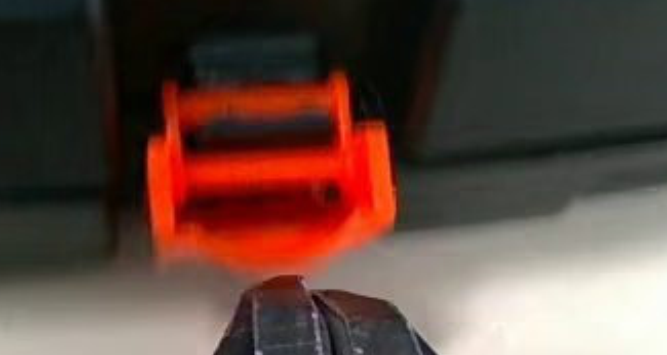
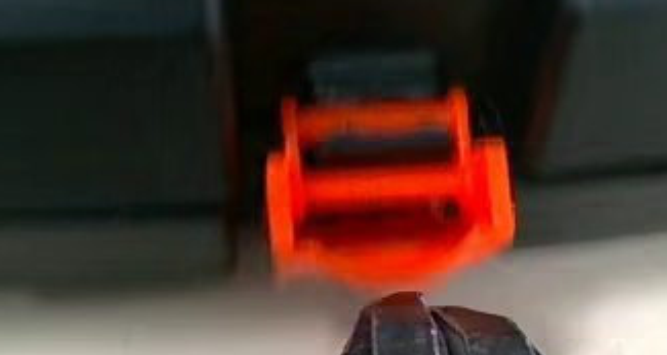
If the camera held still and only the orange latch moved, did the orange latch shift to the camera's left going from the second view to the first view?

Yes.

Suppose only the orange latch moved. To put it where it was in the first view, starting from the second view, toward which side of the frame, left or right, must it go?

Left.

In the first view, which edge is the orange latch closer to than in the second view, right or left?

Left.

